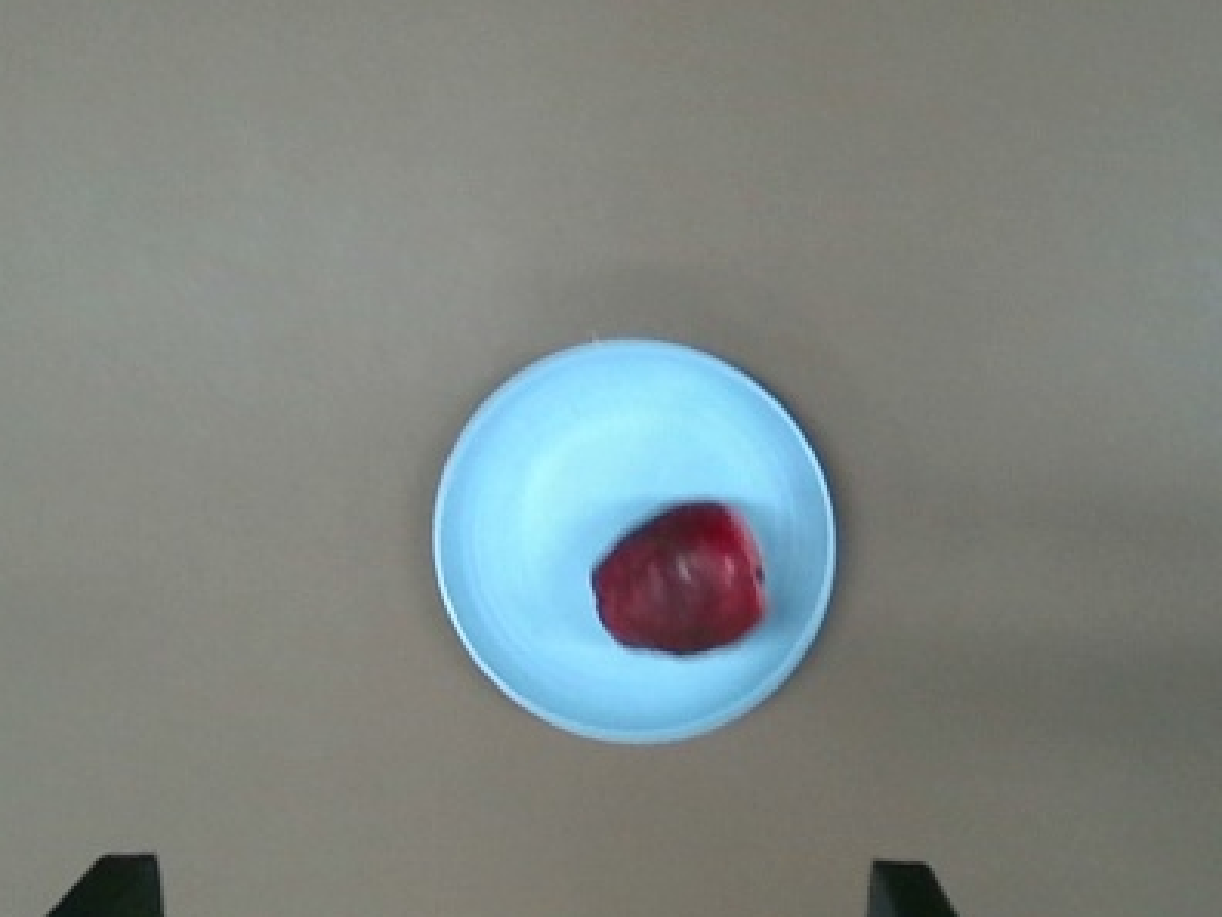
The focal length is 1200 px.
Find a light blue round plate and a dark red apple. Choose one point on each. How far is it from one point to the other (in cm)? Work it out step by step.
Light blue round plate: at (612, 433), depth ≈ 61.0 cm
Dark red apple: at (680, 588), depth ≈ 55.9 cm
Gap across the image ≈ 8.0 cm
Depth gap = 61.0 - 55.9 = 5.1 cm
Distance = sqrt(gap across the image^2 + depth gap^2) = sqrt(8.0^2 + 5.1^2) = 9.5 cm
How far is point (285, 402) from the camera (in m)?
0.628
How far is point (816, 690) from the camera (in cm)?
61.6
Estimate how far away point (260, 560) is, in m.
0.637
